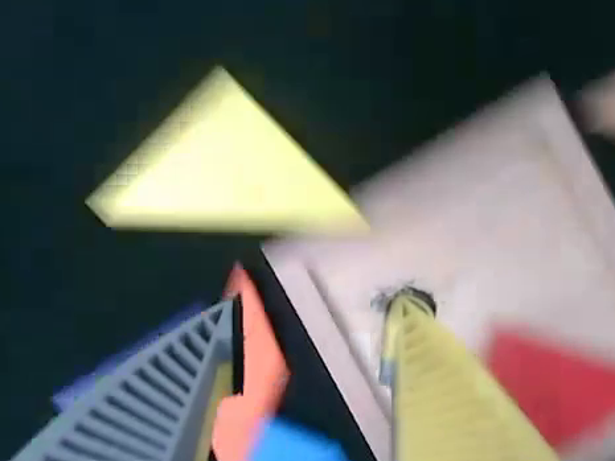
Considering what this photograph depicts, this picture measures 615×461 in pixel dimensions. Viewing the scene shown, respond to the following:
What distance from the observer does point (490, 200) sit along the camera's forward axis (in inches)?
8.32

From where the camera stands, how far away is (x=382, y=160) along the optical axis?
0.210 meters

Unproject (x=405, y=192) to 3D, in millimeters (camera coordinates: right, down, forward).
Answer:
(34, -13, 210)

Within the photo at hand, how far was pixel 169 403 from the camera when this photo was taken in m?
0.094

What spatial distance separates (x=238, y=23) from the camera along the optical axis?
20.3 centimetres

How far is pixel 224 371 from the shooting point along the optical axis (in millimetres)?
112

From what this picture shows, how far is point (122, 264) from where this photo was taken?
206 mm

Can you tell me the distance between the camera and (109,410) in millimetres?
91

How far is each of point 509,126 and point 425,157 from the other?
0.100 ft

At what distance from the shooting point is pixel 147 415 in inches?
3.59

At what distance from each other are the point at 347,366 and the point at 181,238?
7.3 cm

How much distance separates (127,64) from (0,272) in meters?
0.084

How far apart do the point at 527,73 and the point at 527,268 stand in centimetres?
6.7

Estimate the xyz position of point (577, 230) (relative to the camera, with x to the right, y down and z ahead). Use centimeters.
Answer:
(9.3, 0.0, 21.5)

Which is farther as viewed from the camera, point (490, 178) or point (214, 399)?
point (490, 178)

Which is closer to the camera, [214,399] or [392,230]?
[214,399]

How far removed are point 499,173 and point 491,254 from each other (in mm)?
28

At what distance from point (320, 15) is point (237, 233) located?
0.080 m

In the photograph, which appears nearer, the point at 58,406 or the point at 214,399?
the point at 214,399

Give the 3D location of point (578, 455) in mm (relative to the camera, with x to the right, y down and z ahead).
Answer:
(95, 79, 220)

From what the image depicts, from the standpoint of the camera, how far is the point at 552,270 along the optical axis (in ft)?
0.707
